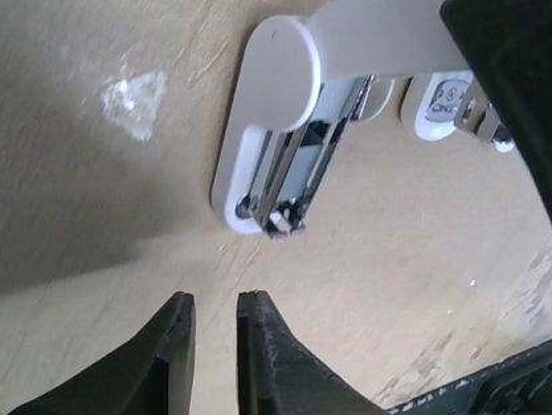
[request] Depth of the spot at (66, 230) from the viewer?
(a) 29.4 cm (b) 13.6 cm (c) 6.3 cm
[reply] (b)
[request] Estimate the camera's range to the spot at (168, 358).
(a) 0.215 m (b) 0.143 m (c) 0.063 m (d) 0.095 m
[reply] (d)
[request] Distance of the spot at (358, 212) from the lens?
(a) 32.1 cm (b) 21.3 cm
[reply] (b)
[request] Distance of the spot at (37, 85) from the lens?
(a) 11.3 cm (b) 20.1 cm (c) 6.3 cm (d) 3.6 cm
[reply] (a)
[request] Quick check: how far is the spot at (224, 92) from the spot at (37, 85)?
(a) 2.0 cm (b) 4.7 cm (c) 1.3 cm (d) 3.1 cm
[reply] (b)
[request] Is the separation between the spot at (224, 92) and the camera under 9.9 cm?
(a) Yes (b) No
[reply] (b)
